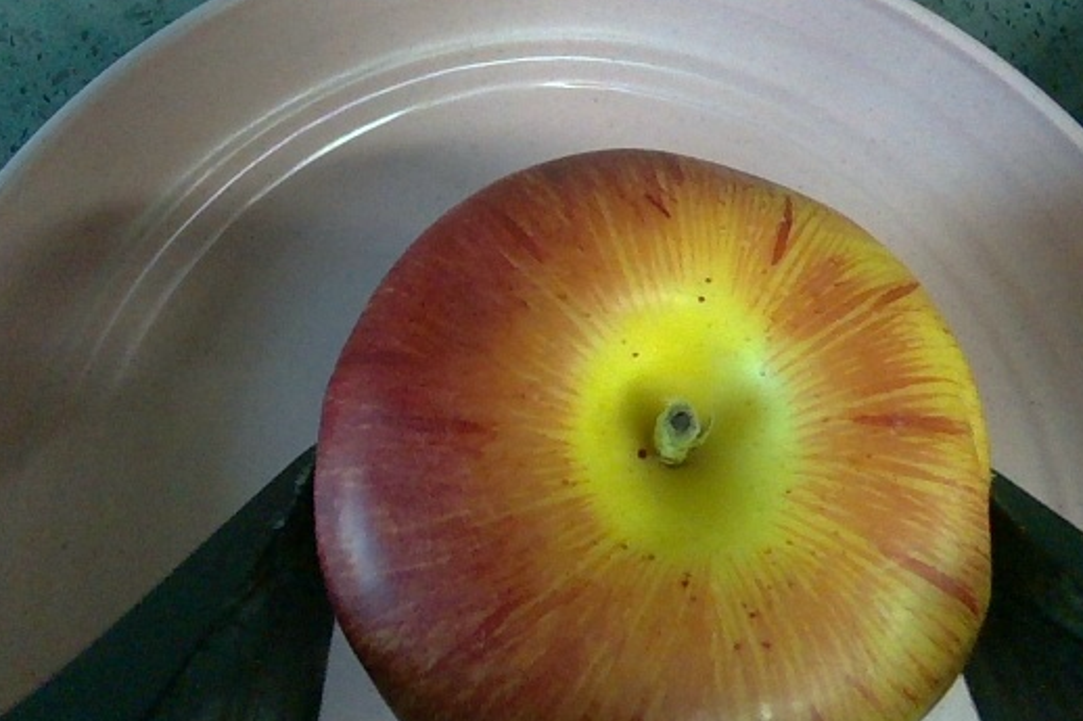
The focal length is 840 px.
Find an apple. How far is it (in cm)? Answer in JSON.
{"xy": [653, 458], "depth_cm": 7.4}
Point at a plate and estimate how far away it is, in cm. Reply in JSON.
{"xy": [105, 364], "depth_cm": 13.0}
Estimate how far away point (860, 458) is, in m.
0.074
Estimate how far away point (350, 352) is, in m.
0.080
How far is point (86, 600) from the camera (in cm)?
12.1
